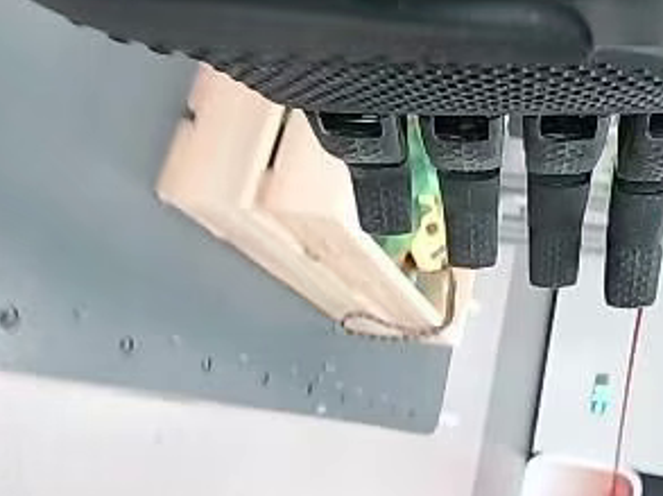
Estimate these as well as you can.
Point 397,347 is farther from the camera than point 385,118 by 75 centimetres.
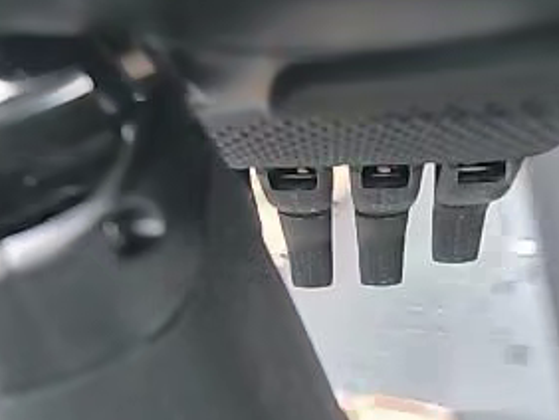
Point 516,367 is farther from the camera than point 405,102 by 28 centimetres.
